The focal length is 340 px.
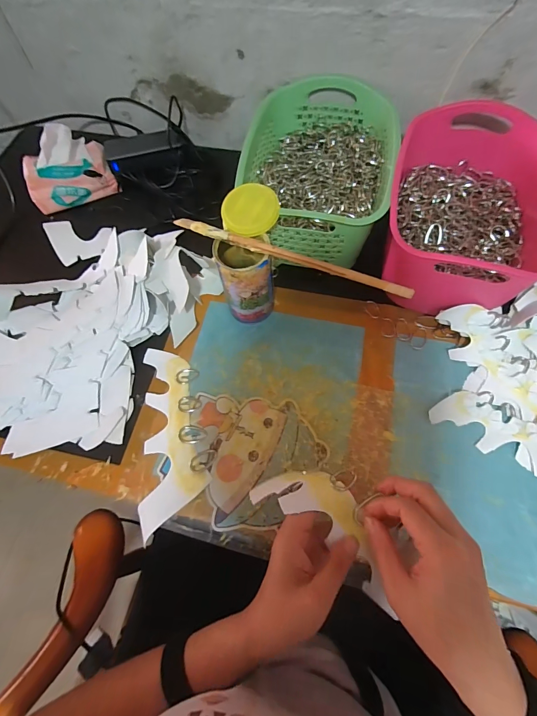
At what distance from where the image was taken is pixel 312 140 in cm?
54.4

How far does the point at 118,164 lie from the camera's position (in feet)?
1.872

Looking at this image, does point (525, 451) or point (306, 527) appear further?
point (525, 451)

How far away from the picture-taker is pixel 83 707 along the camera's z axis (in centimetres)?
29.1

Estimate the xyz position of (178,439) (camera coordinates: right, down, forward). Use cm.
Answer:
(-10.9, 9.9, 41.7)

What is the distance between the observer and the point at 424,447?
402 mm

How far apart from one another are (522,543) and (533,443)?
0.108m

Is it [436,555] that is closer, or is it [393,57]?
[436,555]

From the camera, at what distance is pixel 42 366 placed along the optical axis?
0.439 m

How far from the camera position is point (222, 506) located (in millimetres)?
387

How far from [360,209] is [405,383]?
254mm

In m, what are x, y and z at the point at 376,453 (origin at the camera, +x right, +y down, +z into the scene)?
(0.127, 0.112, 0.402)

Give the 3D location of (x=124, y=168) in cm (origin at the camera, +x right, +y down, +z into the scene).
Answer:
(-23.9, -31.5, 56.8)

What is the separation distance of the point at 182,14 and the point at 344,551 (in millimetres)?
679

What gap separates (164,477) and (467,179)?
603 millimetres

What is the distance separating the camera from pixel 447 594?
223mm

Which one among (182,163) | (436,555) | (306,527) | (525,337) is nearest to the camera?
(436,555)

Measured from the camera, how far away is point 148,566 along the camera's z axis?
1.861 feet

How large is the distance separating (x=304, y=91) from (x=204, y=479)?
1.879 ft

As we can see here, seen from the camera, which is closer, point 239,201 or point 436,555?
point 436,555

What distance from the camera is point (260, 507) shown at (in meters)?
0.384

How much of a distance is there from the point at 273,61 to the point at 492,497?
0.652 m

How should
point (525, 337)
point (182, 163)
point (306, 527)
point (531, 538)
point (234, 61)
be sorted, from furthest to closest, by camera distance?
point (182, 163)
point (234, 61)
point (525, 337)
point (531, 538)
point (306, 527)
